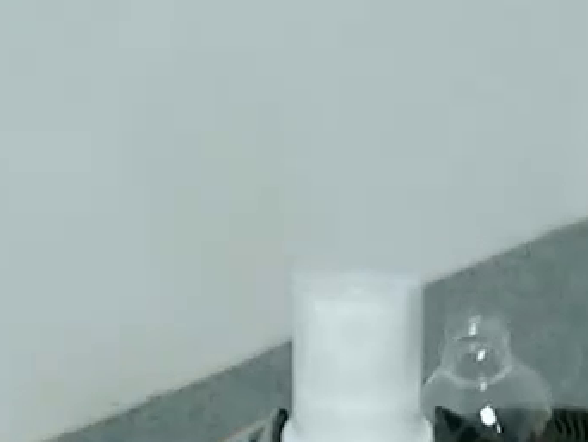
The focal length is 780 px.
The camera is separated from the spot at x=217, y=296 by twenty-four inches.
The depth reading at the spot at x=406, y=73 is twenty-four inches.
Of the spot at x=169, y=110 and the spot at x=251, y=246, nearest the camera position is the spot at x=169, y=110.
